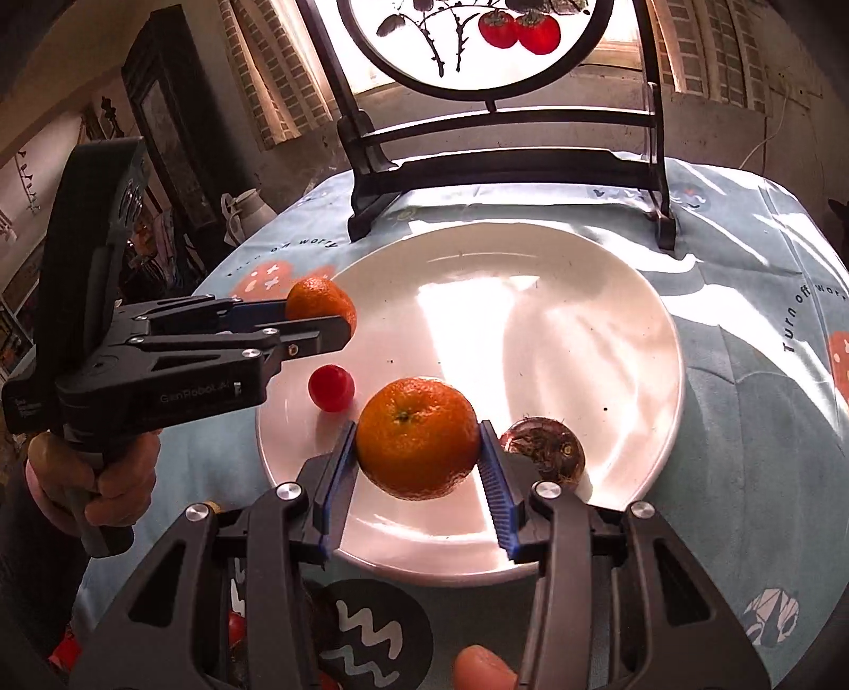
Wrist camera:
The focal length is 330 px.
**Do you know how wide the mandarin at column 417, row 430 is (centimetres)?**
Roughly 4.1 cm

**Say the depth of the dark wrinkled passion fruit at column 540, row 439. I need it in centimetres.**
Roughly 13.0 cm

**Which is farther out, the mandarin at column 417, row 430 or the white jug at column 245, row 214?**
The white jug

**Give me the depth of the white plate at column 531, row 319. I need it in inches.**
Roughly 8.2 in

